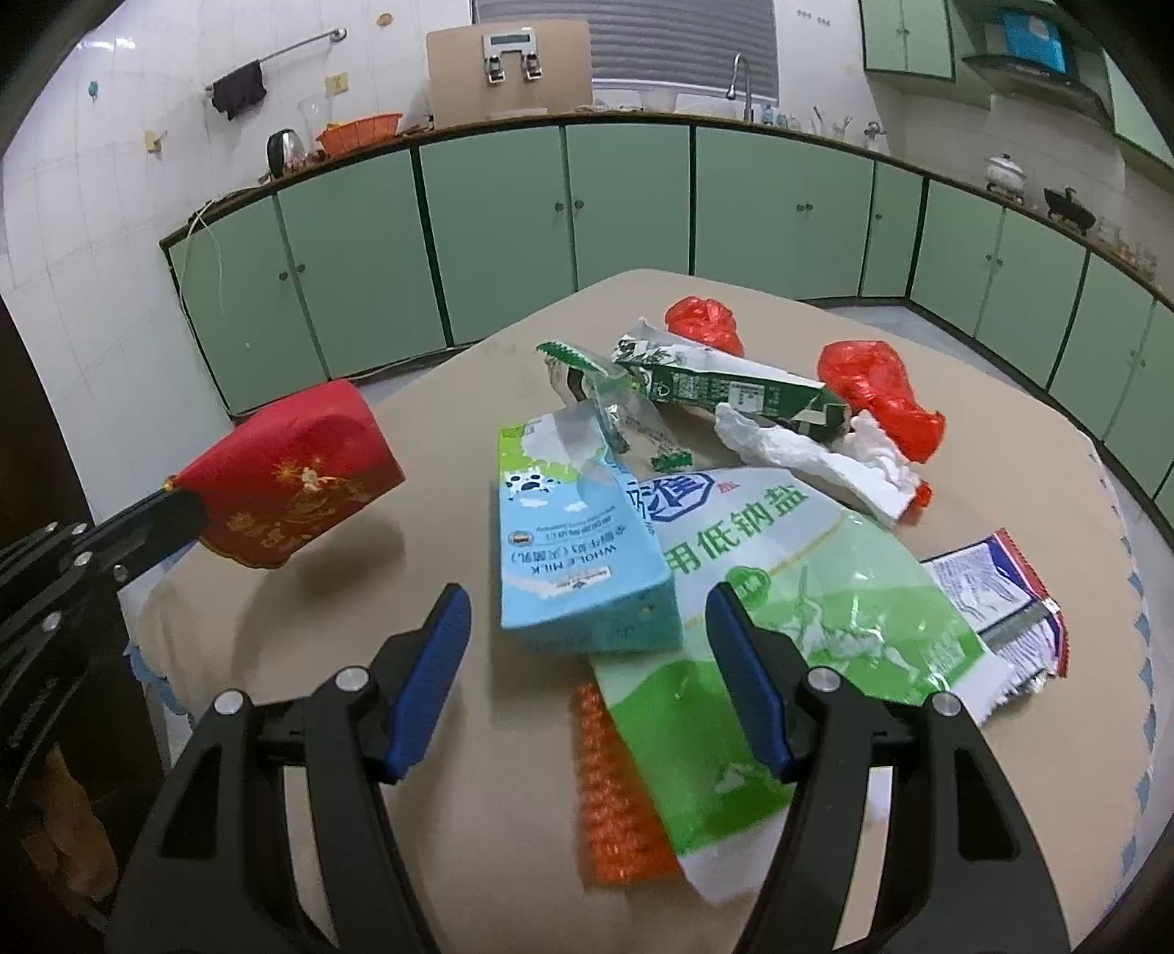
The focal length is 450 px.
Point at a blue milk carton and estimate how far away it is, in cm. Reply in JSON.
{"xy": [573, 558], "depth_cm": 13.4}
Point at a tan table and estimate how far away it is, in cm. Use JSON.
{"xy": [470, 793], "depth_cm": 11.9}
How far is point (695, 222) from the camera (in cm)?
132.1
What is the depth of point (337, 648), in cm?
16.1
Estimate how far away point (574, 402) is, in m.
0.207
